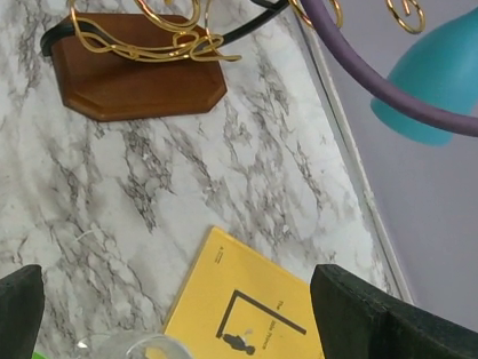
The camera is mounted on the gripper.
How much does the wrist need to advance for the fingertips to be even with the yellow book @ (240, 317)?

approx. 15.8 cm

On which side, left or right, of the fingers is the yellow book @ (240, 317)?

right

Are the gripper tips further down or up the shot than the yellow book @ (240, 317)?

up

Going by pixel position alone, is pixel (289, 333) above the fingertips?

no

